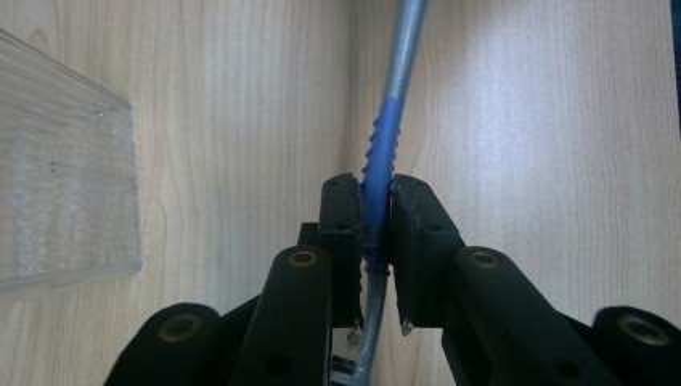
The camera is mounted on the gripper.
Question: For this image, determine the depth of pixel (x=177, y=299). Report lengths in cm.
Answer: Roughly 18.5 cm

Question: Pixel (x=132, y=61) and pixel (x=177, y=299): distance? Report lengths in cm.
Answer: Roughly 13.9 cm

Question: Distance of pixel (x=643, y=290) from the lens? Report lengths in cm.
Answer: Roughly 15.4 cm

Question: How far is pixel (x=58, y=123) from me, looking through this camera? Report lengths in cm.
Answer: Roughly 15.1 cm

